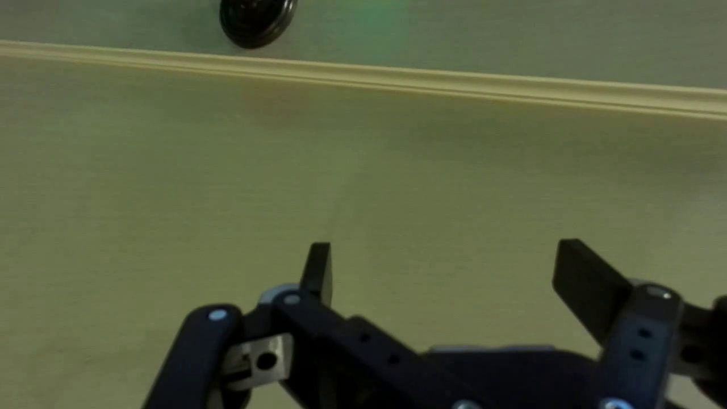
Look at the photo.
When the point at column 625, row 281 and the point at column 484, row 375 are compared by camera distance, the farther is the point at column 625, row 281.
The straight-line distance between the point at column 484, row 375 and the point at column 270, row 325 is 57 millimetres.
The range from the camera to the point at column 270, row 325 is 113 millimetres.
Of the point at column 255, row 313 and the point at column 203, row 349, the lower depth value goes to the point at column 203, row 349.
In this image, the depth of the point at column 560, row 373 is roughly 89 millimetres.
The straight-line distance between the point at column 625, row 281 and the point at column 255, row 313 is 111 millimetres.
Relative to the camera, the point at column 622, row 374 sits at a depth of 77 millimetres.
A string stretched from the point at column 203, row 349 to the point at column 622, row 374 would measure 86 millimetres.
